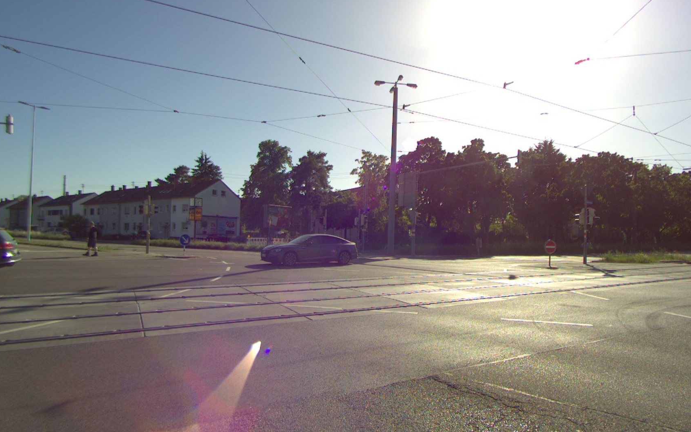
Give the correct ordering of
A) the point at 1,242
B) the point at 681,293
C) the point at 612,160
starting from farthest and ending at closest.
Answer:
the point at 612,160 → the point at 1,242 → the point at 681,293

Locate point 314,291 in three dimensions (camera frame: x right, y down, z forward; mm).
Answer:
(-747, 1762, 9720)

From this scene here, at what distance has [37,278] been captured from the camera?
11183 mm

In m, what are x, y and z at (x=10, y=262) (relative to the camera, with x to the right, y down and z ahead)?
(-10.38, 1.39, 12.45)

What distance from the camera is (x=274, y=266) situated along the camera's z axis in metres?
15.4

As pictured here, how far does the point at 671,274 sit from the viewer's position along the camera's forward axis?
14478mm

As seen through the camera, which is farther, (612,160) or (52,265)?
(612,160)

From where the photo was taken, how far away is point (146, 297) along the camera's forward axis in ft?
27.8

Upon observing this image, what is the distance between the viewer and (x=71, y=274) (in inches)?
473

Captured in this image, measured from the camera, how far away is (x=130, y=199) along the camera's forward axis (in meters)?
73.5

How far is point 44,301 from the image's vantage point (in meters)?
7.90

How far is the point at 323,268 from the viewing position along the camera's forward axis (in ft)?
49.0

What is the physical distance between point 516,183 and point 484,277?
53487 mm

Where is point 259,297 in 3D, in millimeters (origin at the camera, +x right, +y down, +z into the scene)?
(-1920, 1747, 8887)

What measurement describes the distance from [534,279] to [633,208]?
58.7 meters

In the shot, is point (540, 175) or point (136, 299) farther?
point (540, 175)

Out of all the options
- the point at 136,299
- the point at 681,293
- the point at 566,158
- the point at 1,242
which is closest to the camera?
the point at 136,299

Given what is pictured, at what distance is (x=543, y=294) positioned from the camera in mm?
9594

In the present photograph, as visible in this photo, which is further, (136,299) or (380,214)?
(380,214)

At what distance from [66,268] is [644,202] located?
67.9 m

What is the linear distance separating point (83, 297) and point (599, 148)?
2323 inches

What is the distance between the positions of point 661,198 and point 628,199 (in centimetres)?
1200

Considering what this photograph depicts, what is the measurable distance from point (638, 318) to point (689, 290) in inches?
214
